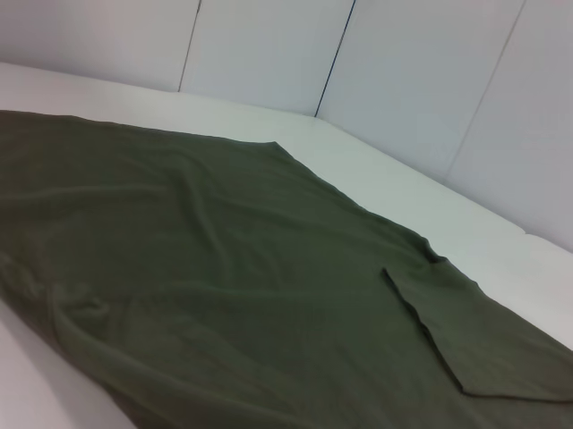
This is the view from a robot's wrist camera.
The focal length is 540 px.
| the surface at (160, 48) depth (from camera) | 1021 mm |
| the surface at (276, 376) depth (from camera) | 351 mm |
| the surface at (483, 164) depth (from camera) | 1045 mm |
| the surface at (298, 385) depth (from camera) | 350 mm |
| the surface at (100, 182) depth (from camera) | 557 mm |
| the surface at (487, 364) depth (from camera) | 458 mm |
